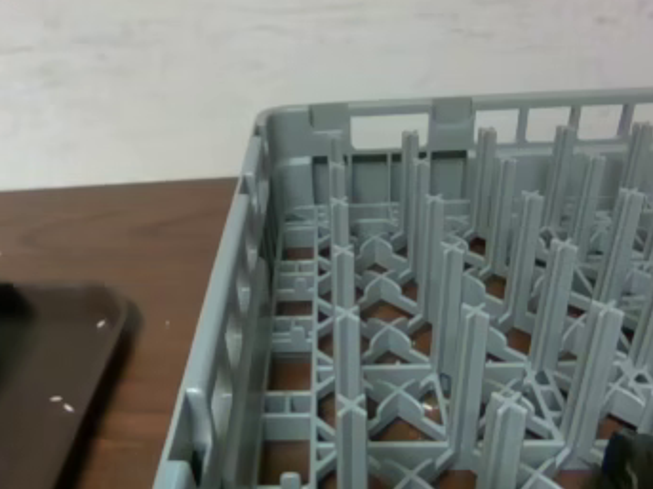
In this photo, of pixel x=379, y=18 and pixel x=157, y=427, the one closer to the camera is pixel x=157, y=427.
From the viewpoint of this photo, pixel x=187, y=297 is four hundred thirty-one millimetres away.
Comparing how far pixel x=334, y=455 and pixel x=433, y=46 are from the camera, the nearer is pixel x=334, y=455.
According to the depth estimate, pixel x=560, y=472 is two hundred eighty-three millimetres from the camera.
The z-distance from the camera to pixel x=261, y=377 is three hundred nineteen millimetres.
